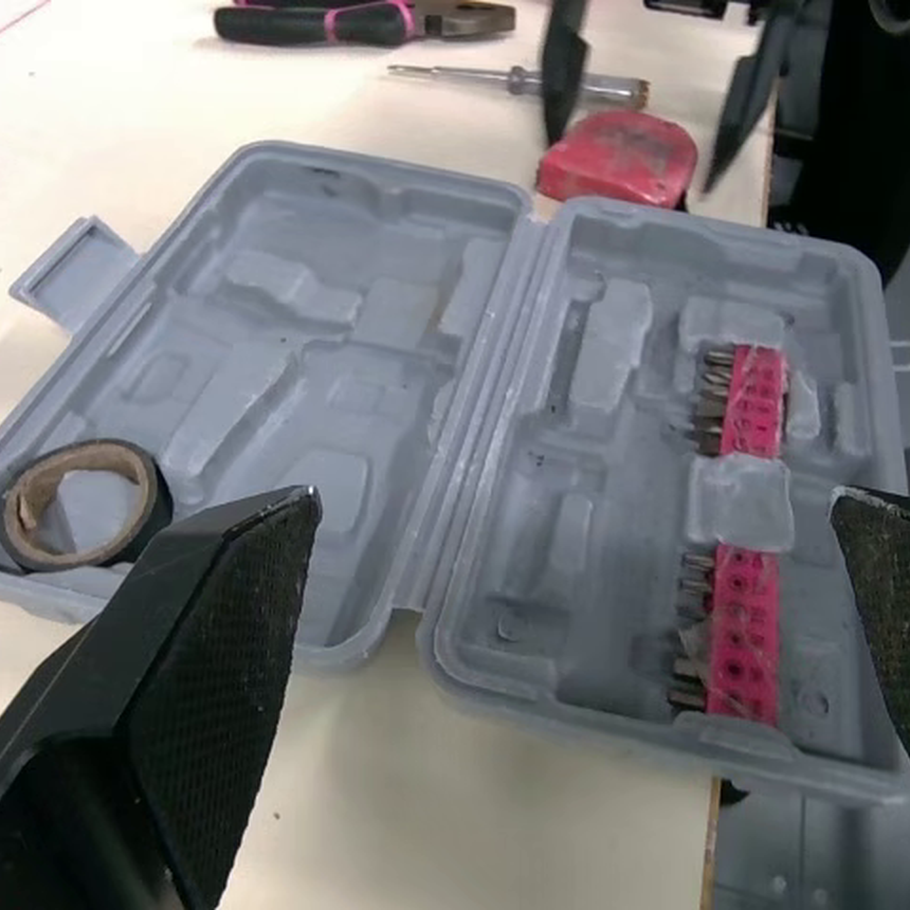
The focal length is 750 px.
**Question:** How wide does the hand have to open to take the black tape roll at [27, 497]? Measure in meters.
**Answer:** 0.042 m.

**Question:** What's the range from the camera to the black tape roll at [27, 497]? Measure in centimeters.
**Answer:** 19.8 cm.

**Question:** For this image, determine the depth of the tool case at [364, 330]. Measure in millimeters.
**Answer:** 250 mm.

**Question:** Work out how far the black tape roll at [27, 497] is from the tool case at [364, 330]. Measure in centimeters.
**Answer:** 11.0 cm.

